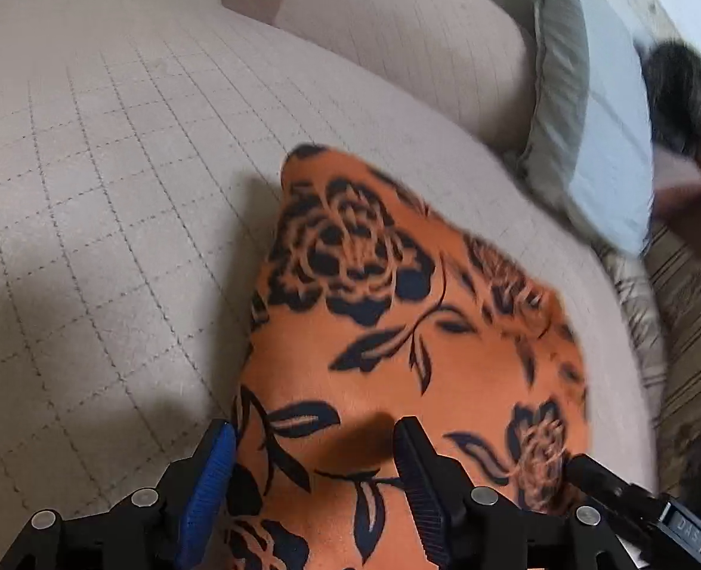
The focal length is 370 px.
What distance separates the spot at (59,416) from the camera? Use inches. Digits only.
3.9
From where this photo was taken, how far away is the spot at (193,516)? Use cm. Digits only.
6.4
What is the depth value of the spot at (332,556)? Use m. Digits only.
0.093
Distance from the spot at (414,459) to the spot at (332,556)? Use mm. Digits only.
44
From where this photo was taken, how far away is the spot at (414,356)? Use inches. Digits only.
5.4
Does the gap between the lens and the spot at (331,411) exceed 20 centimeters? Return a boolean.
False
